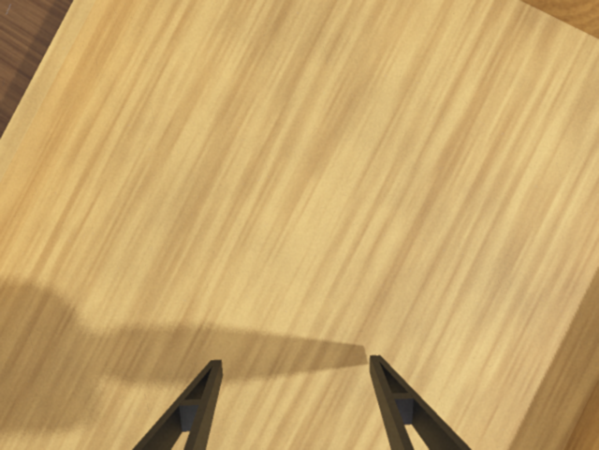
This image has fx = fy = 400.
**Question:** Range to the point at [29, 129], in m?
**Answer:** ~0.138 m

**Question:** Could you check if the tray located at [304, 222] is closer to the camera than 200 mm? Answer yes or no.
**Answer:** yes

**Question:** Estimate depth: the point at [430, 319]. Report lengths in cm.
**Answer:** ~15.7 cm

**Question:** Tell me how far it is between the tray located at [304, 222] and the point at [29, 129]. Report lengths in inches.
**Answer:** ~4.0 in

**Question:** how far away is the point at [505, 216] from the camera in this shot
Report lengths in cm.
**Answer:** ~15.7 cm

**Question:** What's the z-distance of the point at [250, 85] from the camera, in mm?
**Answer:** ~159 mm

